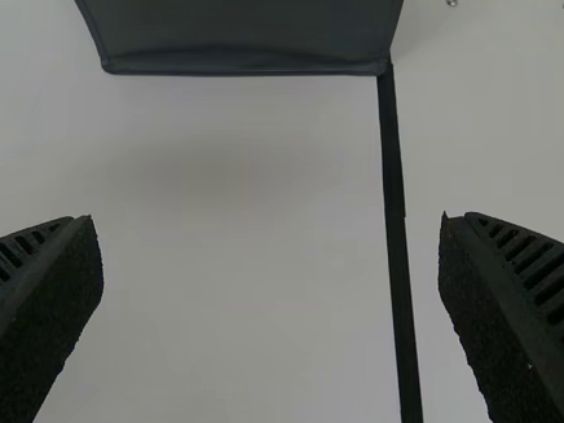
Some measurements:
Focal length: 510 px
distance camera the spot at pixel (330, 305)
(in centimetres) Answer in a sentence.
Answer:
The camera sees the spot at pixel (330, 305) at a depth of 43.2 centimetres.
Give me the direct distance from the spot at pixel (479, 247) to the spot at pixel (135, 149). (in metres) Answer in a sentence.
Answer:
As the crow flies, the spot at pixel (479, 247) to the spot at pixel (135, 149) is 0.439 metres.
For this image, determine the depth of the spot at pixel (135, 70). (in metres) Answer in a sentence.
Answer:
The spot at pixel (135, 70) appears at a camera distance of 0.520 metres.
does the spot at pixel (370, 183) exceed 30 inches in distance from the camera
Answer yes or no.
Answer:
No.
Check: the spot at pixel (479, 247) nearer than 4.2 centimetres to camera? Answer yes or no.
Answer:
No.
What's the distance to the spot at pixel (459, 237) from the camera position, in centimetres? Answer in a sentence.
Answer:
In camera coordinates, the spot at pixel (459, 237) has a depth of 10.2 centimetres.
